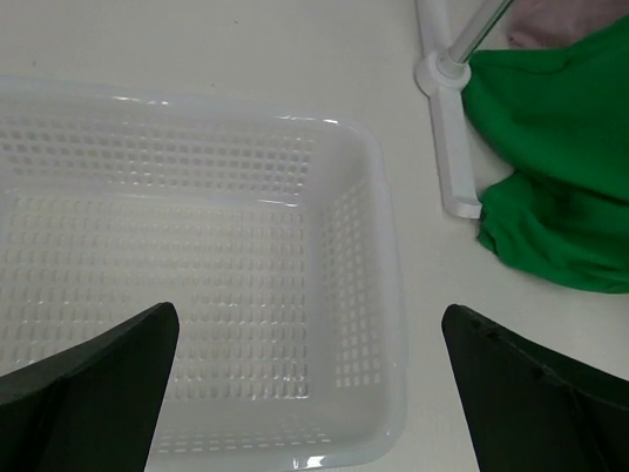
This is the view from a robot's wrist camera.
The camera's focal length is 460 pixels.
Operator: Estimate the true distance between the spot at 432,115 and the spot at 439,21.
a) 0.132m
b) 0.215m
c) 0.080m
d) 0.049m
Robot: a)
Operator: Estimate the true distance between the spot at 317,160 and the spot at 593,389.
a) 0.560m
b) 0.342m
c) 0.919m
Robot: b)
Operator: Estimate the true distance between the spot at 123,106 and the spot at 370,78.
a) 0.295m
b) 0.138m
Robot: a)
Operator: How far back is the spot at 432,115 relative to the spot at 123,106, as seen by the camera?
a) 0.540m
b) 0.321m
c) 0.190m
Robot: c)
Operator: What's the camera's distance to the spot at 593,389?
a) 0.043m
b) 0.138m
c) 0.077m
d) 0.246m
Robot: c)
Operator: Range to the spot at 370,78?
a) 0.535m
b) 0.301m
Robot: a)
